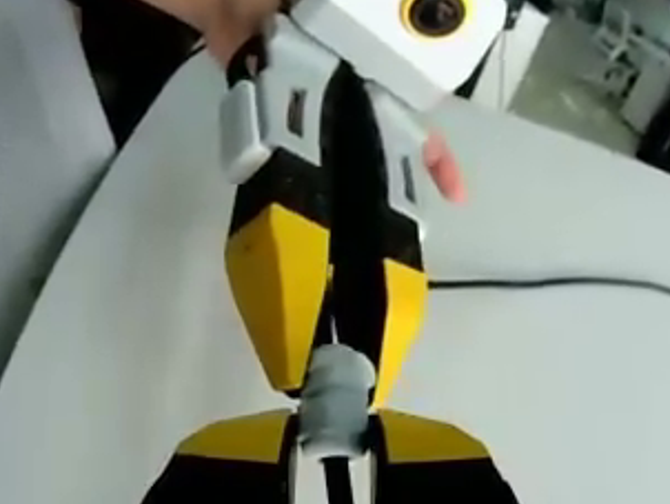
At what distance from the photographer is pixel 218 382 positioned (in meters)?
0.234

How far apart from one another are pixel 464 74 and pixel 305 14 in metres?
0.069

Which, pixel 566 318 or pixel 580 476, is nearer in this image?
pixel 580 476

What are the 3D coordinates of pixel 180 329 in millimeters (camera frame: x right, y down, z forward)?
(-85, 45, 250)

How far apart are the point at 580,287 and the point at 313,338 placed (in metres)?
0.343

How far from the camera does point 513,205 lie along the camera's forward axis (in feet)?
1.474

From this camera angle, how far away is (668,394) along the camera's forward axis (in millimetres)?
312

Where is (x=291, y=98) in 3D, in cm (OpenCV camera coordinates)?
(-1.4, -5.1, 15.2)

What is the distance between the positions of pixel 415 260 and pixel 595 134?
3.389 m

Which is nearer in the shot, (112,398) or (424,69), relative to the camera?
(424,69)

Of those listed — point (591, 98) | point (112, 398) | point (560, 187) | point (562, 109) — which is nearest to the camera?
point (112, 398)

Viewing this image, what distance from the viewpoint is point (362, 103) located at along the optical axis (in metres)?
0.177

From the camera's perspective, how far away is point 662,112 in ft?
8.674

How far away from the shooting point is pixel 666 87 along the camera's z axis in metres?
2.851

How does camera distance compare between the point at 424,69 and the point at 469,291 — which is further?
the point at 469,291

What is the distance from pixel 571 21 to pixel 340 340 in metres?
5.533

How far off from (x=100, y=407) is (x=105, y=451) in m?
0.024

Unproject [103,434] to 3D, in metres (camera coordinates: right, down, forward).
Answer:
(-0.108, 0.091, 0.193)

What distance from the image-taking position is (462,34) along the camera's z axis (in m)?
0.161

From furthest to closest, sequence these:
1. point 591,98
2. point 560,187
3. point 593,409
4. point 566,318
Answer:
point 591,98 → point 560,187 → point 566,318 → point 593,409

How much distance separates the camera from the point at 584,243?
17.18 inches

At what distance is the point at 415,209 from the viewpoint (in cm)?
17.0

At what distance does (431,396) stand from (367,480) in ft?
0.223
